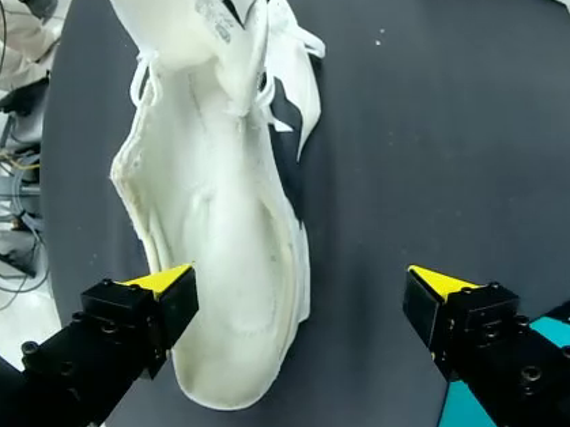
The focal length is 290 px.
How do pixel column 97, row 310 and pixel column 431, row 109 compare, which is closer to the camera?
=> pixel column 97, row 310
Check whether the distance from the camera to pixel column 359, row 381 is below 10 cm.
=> No
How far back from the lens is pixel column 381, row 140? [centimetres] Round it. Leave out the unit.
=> 21
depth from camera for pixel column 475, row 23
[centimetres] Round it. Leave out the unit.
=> 19
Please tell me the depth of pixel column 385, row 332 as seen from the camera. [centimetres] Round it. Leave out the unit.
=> 22
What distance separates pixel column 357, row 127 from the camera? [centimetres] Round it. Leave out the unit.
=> 21
